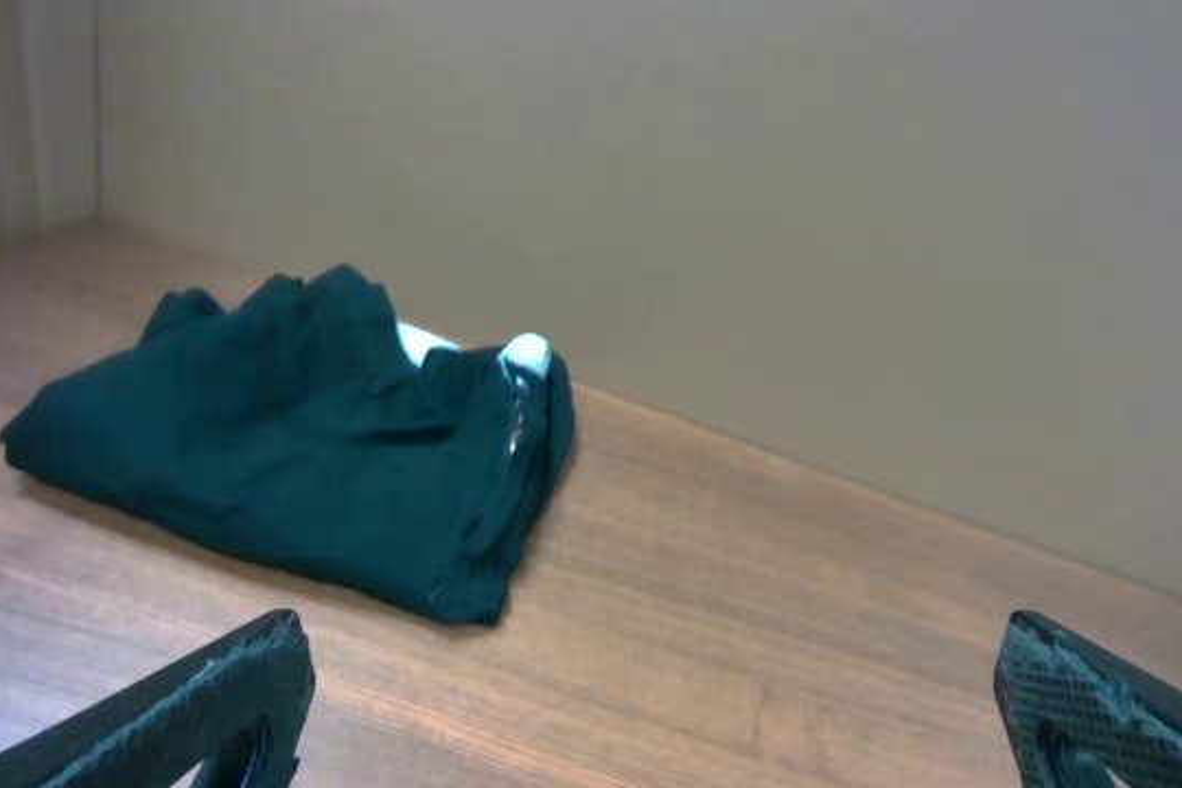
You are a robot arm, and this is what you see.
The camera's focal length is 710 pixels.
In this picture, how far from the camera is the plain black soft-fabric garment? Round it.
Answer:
about 39 centimetres
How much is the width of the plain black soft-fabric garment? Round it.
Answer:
about 24 centimetres
